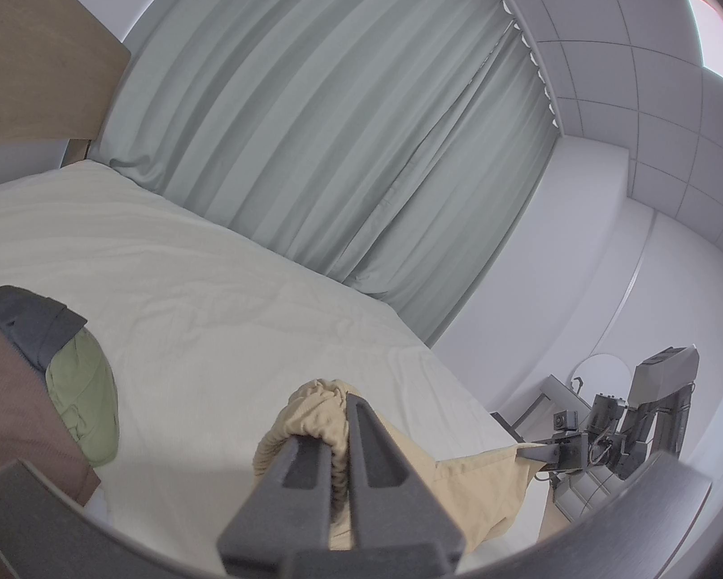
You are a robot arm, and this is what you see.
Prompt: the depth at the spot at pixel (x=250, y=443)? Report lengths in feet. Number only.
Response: 0.9

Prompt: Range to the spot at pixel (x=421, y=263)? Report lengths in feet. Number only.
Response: 5.5

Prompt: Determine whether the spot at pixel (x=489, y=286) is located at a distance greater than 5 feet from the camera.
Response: yep

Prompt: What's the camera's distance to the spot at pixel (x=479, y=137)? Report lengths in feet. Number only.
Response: 4.4

